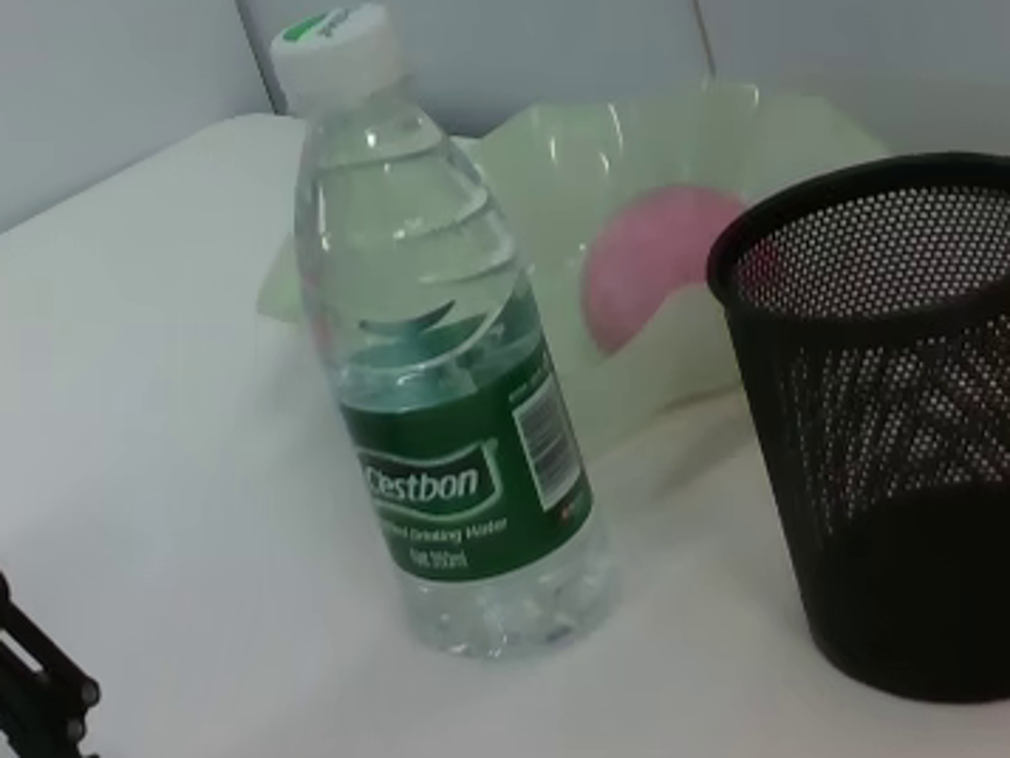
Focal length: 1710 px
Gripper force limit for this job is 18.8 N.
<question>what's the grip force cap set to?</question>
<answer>The grip force cap is 18.8 N.</answer>
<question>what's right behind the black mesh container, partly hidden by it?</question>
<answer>A pale green plastic sheet or bag with a pink round patch is partly hidden behind it.</answer>
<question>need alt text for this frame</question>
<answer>A Cestbon water bottle stands on a white table near a black mesh cup and a pale green plastic bag.</answer>
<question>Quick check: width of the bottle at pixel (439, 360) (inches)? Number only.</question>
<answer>2.3</answer>
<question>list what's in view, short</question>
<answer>water bottle, black mesh cup, pale green plastic with pink patch, white table, pale wall, part of a black gripper</answer>
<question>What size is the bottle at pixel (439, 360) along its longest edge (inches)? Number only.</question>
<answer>7.1</answer>
